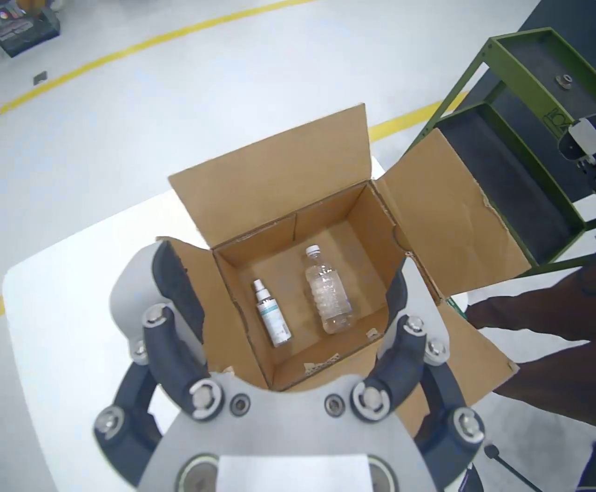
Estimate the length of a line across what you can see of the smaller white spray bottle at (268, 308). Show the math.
Physical span ≈ 13.7 cm
Edges: (256, 279), (283, 342)
Span in the image = √((283 - 256)² + (342 - 279)²) = 69 px
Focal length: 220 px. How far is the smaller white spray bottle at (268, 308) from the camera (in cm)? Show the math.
Depth = focal length · physical span / span in the image = 220 · 13.7 / 69 = 43.7 cm
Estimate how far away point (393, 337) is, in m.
0.08
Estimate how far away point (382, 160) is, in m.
1.31
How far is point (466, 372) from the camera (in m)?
0.26
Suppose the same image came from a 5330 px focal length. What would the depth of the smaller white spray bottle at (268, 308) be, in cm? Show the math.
Depth = focal length · physical span / span in the image = 5330 · 13.7 / 69 = 1058.3 cm
